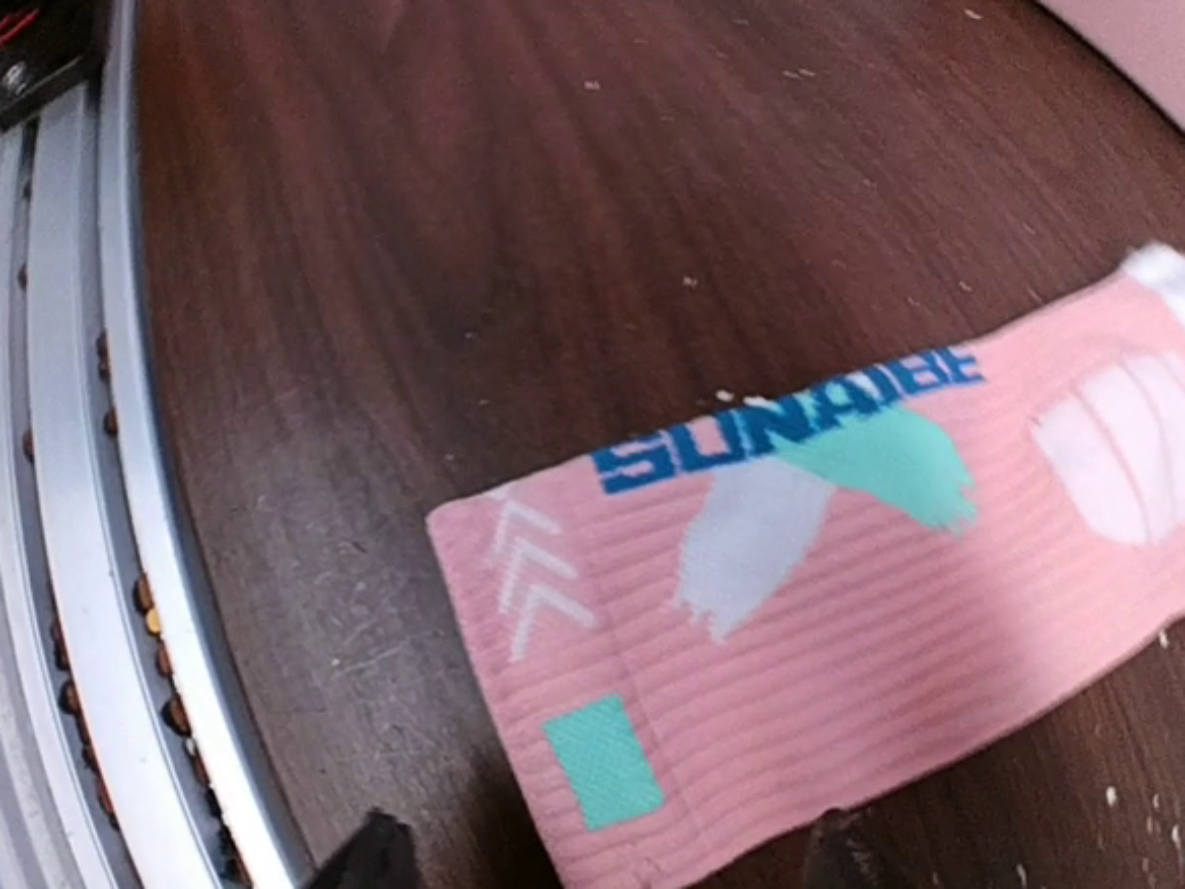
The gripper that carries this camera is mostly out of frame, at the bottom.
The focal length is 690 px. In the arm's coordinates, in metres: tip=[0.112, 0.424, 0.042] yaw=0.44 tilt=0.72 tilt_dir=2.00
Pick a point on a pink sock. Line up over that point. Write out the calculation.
Pink sock: pixel (759, 613)
Spot straight below the gripper: (606, 818)
Error right in the image: about 0.030 m
Error up in the image: about 0.039 m
Image right, in the arm's axes = (cos(yaw), sin(yaw)) = (cos(0.44), sin(0.44)) = (0.905, 0.426)
Image up, in the arm's axes = (-sin(yaw), cos(yaw)) = (-0.426, 0.905)
Move = error right * image right + error up * image up = 0.030 * (0.905, 0.426) + 0.039 * (-0.426, 0.905) = (0.011, 0.048) m
Goal = tip + move = (0.112, 0.424) + (0.011, 0.048) = (0.123, 0.472) m
Distance to move = sqrt(0.011^2 + 0.048^2) = 0.049 m
Already lined up (within 0.02 m)? 0.049 >= 0.02, so no
